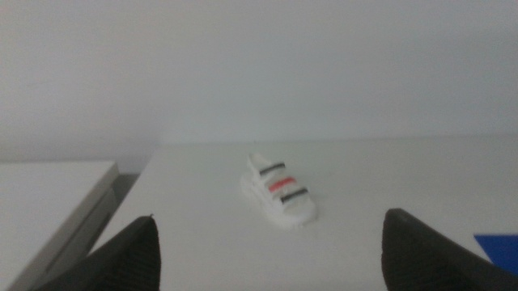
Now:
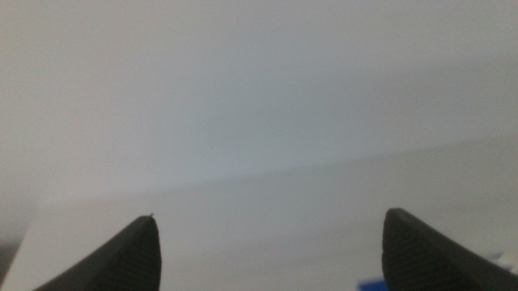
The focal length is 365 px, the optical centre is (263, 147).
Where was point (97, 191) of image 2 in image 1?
[206, 135]
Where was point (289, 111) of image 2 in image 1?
[400, 72]
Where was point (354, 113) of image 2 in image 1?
[474, 82]
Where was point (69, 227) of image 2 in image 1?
[181, 159]
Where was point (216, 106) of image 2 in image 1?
[326, 60]
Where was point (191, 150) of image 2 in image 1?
[295, 105]
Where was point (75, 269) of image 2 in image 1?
on the gripper
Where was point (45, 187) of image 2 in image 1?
[165, 125]
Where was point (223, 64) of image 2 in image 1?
[339, 16]
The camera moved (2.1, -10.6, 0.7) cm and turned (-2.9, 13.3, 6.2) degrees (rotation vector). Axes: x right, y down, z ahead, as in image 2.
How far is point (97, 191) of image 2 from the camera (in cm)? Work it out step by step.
In image 1: (206, 135)
Lens distortion: small
Corrected for the turn = (206, 135) rotated by (2.9, -13.3, -6.2) degrees = (112, 126)
Disparity in y = 126 − 191 = -65 px
Pixels from centre = 126 − 147 = -21 px
Depth = (focal length × move down − pixels from centre × move ahead) ÷ disparity = (365 × (-10.6) − (-21) × 0.7) ÷ (-65) = (-3869 − (-14.7)) ÷ (-65) = -3854.3 ÷ (-65) = 59.3 cm
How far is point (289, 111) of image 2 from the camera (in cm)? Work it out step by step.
In image 1: (400, 72)
Lens distortion: small
Corrected for the turn = (400, 72) rotated by (2.9, -13.3, -6.2) degrees = (301, 48)
Disparity in y = 48 − 111 = -63 px
Pixels from centre = 48 − 147 = -99 px
Depth = (focal length × move down − pixels from centre × move ahead) ÷ disparity = (365 × (-10.6) − (-99) × 0.7) ÷ (-63) = (-3869 − (-69.3)) ÷ (-63) = -3799.7 ÷ (-63) = 60.3 cm
